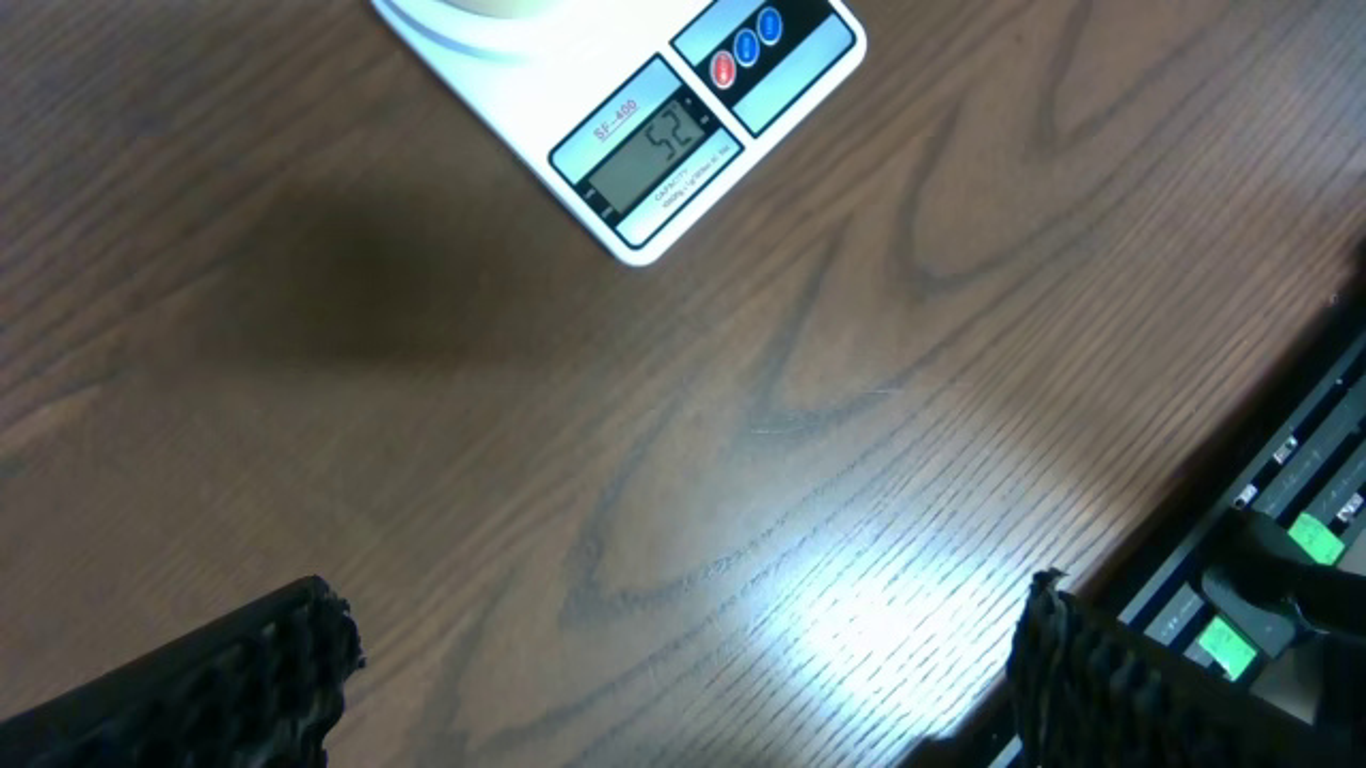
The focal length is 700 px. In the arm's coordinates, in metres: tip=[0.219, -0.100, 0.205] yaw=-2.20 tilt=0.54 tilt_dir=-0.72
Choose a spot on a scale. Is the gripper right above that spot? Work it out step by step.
Scale: at (643, 94)
Where the gripper would land: (658, 500)
Offset right in the picture ~ -0.009 m
Offset up in the picture ~ 0.174 m
Picture right, in the arm's axes = (cos(yaw), sin(yaw)) = (cos(-2.20), sin(-2.20)) = (-0.589, -0.808)
Picture up, in the arm's axes = (-sin(yaw), cos(yaw)) = (0.808, -0.589)
Move = offset right * picture right + offset up * picture up = -0.009 * (-0.589, -0.808) + 0.174 * (0.808, -0.589) = (0.146, -0.095) m
Target = tip + move = (0.219, -0.100) + (0.146, -0.095) = (0.365, -0.195) m
Distance to move = sqrt(0.146**2 + (-0.095)**2) = 0.174 m
Lined up (within 0.02 m)? 0.174 >= 0.02, so no
